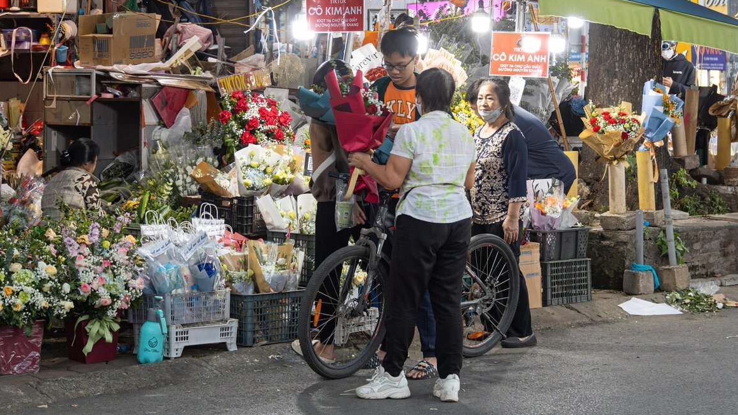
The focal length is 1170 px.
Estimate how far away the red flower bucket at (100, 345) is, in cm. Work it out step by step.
Edge pixels: (65, 338), (118, 338)
Physical size: about 31.5 cm
Apparent size = 118 - 65 = 53 px
Distance from the camera = focal length * physical size / apparent size = 1170 * 31.5 / 53 = 695.4 cm
